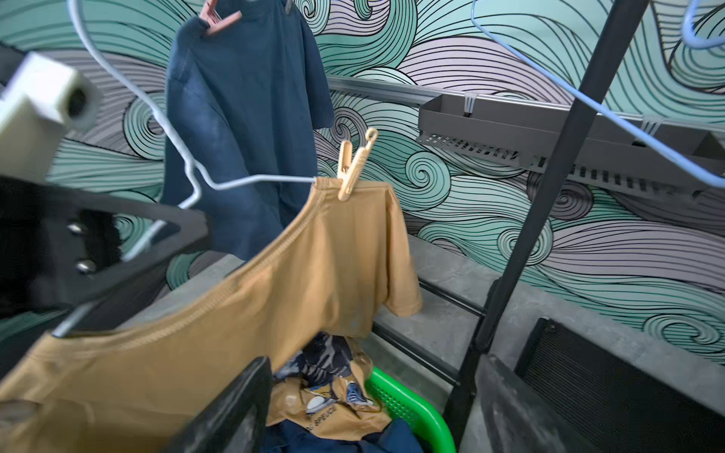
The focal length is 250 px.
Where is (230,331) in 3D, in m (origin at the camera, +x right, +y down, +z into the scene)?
(-0.122, 0.088, 0.223)

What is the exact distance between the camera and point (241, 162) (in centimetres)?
33.2

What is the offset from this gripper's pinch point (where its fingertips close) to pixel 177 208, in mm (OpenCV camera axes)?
(-131, -61, 78)

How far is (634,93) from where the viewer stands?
0.401 metres

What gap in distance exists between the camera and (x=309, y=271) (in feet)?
0.880

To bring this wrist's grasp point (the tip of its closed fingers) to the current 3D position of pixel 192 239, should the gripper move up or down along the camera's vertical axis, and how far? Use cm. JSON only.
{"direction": "up", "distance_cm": 4.0}

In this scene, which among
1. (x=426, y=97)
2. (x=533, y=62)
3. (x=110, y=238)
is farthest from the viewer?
(x=426, y=97)

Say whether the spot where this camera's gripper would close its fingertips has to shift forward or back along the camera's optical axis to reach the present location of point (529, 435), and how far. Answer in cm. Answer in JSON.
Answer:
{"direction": "back", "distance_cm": 2.9}

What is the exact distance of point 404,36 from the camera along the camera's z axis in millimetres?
567

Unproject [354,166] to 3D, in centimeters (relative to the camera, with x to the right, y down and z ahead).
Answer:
(-1.5, -5.4, 25.8)

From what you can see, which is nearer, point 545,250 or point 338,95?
point 545,250

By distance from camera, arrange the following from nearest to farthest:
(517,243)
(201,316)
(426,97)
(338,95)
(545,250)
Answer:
1. (201,316)
2. (517,243)
3. (426,97)
4. (545,250)
5. (338,95)

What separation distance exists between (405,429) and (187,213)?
333mm

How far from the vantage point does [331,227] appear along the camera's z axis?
0.272 meters

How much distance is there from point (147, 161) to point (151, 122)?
83 millimetres

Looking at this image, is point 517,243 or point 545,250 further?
point 545,250

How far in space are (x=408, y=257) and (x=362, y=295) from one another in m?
0.081

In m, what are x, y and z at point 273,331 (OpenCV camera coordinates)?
(-0.097, 0.102, 0.258)

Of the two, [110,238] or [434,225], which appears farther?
[434,225]

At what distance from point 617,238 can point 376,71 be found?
0.630 metres

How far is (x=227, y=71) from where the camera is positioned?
1.096 feet

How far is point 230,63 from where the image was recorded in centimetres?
34.1

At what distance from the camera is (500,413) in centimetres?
8.1

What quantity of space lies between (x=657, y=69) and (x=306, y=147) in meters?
0.613

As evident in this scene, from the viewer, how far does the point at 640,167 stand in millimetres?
324

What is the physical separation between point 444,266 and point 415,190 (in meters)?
0.219

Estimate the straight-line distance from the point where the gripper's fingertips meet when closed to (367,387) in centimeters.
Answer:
37.1
